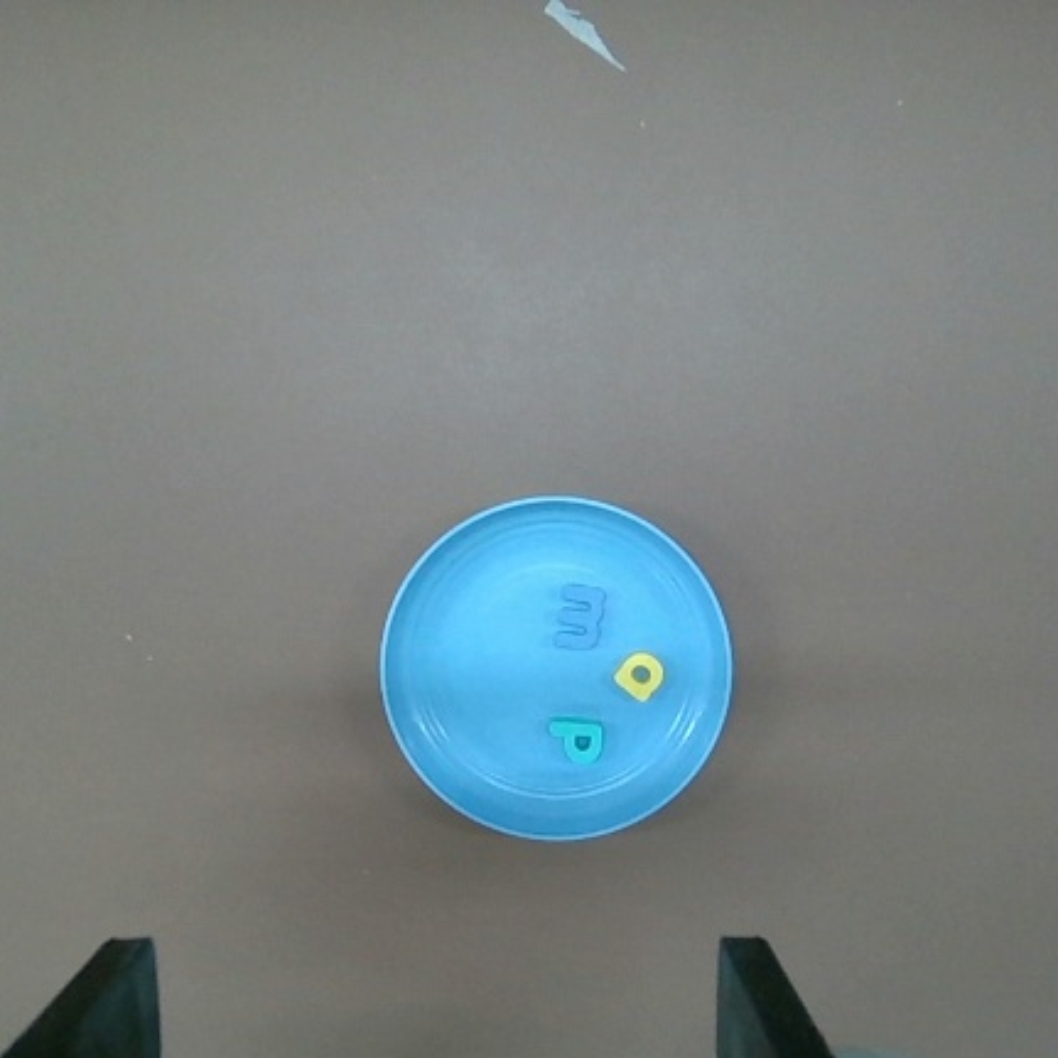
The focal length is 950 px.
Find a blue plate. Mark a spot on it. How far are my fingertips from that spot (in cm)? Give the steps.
Where the fingertips would meet: at (441, 959), depth ~ 16.4 cm
Blue plate: at (556, 656), depth ~ 55.4 cm
Ahead = object depth - fingertip depth = 55.4 - 16.4 = 39.0 cm
Right of the fingertips ~ 4.2 cm
Down from the fingertips ~ -2.9 cm
Straight-line distance = sqrt(ahead**2 + right**2 + down**2) = sqrt(39.0**2 + 4.2**2 + (-2.9)**2) = 39.3 cm
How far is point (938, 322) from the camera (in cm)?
52.2
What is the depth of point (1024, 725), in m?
0.550
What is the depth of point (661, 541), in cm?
52.1
